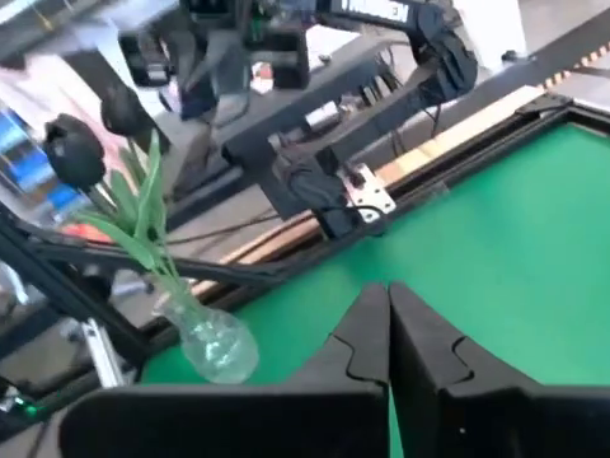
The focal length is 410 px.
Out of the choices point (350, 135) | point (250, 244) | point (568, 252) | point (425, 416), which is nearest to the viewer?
point (425, 416)

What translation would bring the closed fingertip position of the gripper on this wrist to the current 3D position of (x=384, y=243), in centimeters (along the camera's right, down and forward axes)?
(8.9, 0.1, 45.4)

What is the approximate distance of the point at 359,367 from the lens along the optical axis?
6.2 cm

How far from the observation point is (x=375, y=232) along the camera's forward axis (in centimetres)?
58.4

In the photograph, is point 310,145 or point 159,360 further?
point 159,360

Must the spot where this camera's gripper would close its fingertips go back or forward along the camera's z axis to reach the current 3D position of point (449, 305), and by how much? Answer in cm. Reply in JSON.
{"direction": "forward", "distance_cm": 31.2}

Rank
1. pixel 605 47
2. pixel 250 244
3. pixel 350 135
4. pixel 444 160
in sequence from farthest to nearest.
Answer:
1. pixel 605 47
2. pixel 250 244
3. pixel 444 160
4. pixel 350 135

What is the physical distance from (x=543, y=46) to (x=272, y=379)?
10.963ft

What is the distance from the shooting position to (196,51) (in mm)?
394

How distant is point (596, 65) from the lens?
2.29m

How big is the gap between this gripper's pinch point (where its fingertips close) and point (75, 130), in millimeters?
284

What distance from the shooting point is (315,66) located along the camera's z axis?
0.95 metres

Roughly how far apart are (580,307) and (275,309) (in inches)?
14.65

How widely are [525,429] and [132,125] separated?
0.42 metres

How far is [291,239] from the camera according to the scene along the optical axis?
0.67m

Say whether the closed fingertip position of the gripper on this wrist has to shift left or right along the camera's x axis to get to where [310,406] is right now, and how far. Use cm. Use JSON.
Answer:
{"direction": "left", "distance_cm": 2.1}

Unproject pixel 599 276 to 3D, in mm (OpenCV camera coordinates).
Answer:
(273, 44, 352)

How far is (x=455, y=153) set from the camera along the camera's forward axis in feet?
2.02

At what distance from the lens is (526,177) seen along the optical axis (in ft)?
1.67

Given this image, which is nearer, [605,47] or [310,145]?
[310,145]

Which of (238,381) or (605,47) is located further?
(605,47)

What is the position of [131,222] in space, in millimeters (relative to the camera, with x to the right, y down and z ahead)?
(-151, -6, 377)

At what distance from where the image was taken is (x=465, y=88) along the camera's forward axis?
54.1 cm

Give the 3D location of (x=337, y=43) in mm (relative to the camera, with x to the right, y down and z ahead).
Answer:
(84, -468, 1034)

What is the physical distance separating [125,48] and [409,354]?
1.484 feet

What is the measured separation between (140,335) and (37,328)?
131 millimetres

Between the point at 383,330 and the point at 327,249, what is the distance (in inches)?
20.61
